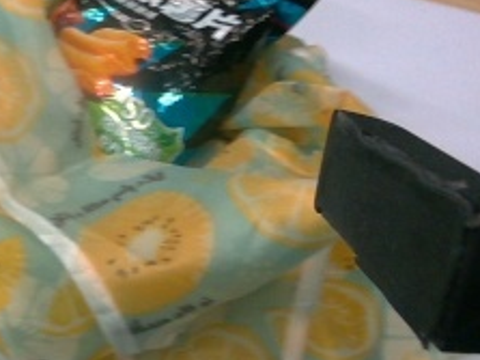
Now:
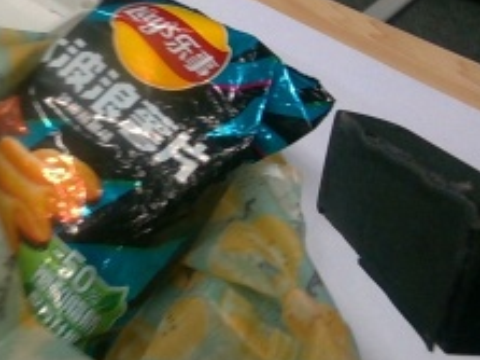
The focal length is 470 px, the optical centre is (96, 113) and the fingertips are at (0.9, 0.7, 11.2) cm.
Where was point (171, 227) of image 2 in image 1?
[217, 76]
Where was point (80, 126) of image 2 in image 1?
[129, 10]
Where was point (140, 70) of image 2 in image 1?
out of view
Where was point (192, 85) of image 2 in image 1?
out of view
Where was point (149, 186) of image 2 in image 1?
[192, 45]
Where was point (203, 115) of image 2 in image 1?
out of view
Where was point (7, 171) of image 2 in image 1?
[70, 51]
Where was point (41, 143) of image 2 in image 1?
[97, 26]
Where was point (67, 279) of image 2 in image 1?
[130, 119]
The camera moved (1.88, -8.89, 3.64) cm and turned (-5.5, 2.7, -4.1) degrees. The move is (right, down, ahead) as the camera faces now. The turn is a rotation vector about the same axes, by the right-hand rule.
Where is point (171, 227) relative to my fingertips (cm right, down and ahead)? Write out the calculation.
In image 1: (217, 76)
Lens distortion: small
With the camera's turn undone = (217, 76) rotated by (5.5, -2.7, 4.1) degrees = (199, 39)
Shift in y = 39 − 227 = -188 px
Pixels from centre = 39 − 113 = -74 px
Depth = (focal length × move down − pixels from centre × move ahead) / shift = (470 × (-8.89) − (-74) × 3.64) / (-188) = (-4178.3 − (-269.36)) / (-188) = -3908.94 / (-188) = 20.8 cm
Right of the camera = (x − centre x) × depth / focal length = (171 − 96) × 20.8 / 470 = 3.3 cm
Down from the camera = (y − centre y) × depth / focal length = (227 − 113) × 20.8 / 470 = 5.0 cm
From the fingertips = (right, down, depth) − fingertips = (3.3, 5.0, 20.8) − (0.9, 0.7, 11.2) = (2.4, 4.3, 9.6) cm
If I closed now, would that point be between the fingertips? no
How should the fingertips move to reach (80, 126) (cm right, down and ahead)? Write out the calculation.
In image 1: (129, 10)
Lens distortion: small
With the camera's turn undone = (129, 10) rotated by (5.5, -2.7, 4.1) degrees = (116, -36)
Shift in y = -36 − 126 = -162 px
Pixels from centre = -36 − 113 = -149 px
Depth = (focal length × move down − pixels from centre × move ahead) / shift = (470 × (-8.89) − (-149) × 3.64) / (-162) = (-4178.3 − (-542.36)) / (-162) = -3635.94 / (-162) = 22.4 cm
Right of the camera = (x − centre x) × depth / focal length = (80 − 96) × 22.4 / 470 = -0.8 cm
Down from the camera = (y − centre y) × depth / focal length = (126 − 113) × 22.4 / 470 = 0.6 cm
From the fingertips = (right, down, depth) − fingertips = (-0.8, 0.6, 22.4) − (0.9, 0.7, 11.2) = (-1.7, -0.1, 11.2) cm
If I closed now, would that point be between the fingertips? no
